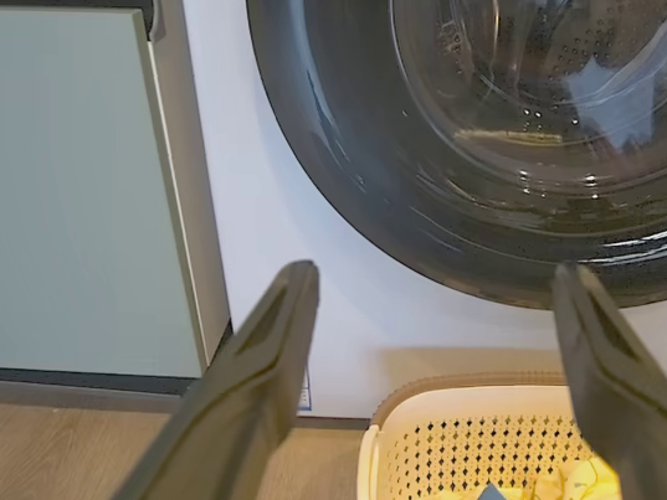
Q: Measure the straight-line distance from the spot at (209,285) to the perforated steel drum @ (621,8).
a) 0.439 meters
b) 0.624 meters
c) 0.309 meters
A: a)
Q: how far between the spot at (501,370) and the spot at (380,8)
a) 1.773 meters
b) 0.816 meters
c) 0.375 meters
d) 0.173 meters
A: c)
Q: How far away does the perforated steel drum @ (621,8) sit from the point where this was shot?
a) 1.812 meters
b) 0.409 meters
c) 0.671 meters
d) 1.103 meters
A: b)
